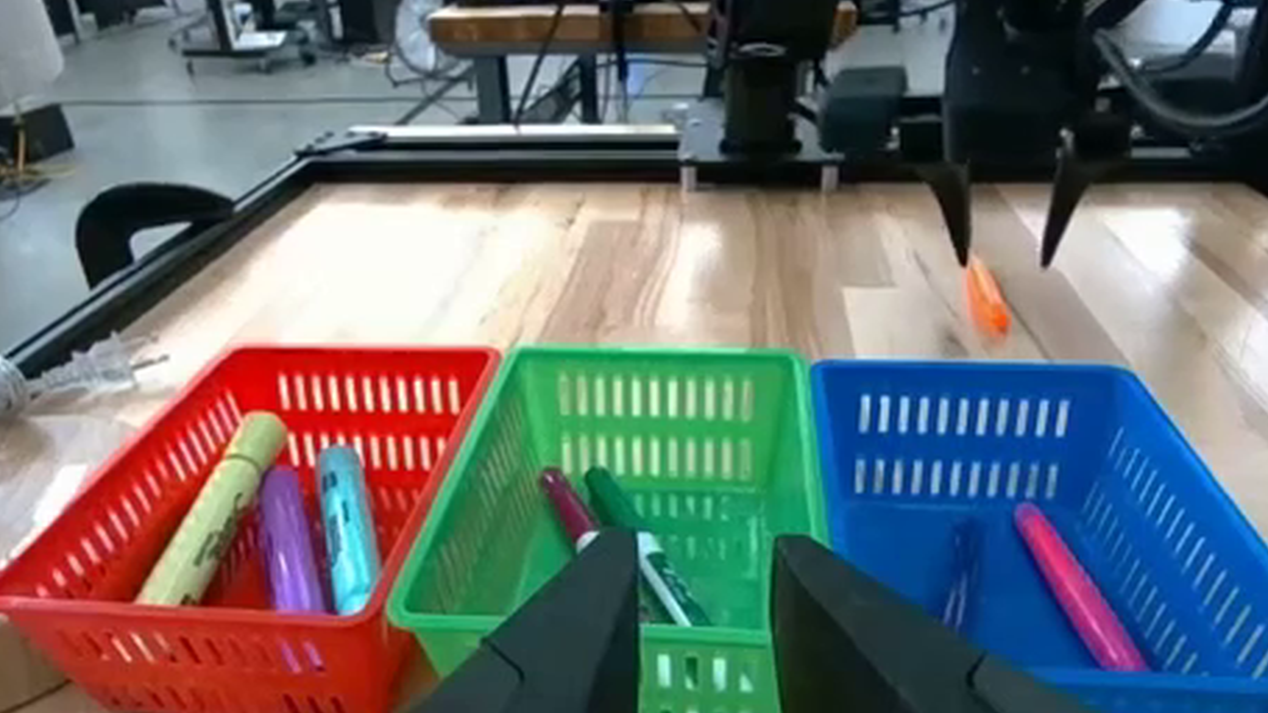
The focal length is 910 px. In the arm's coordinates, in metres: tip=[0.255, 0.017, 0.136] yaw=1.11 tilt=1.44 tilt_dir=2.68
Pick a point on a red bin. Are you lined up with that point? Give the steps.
Red bin: at (257, 516)
Spot straight below the gripper: below the image
Error right in the image ≈ -0.155 m
Error up in the image ≈ 0.189 m
Image right, in the arm's axes = (cos(yaw), sin(yaw)) = (cos(1.11), sin(1.11)) = (0.445, 0.896)
Image up, in the arm's axes = (-sin(yaw), cos(yaw)) = (-0.896, 0.445)
Move = error right × image right + error up × image up = -0.155 × (0.445, 0.896) + 0.189 × (-0.896, 0.445) = (-0.238, -0.055) m
Target = tip + move = (0.255, 0.017) + (-0.238, -0.055) = (0.017, -0.038) m
Distance to move = √((-0.238)² + (-0.055)²) = 0.244 m
Lined up (within 0.02 m)? 0.244 ≥ 0.02, so no
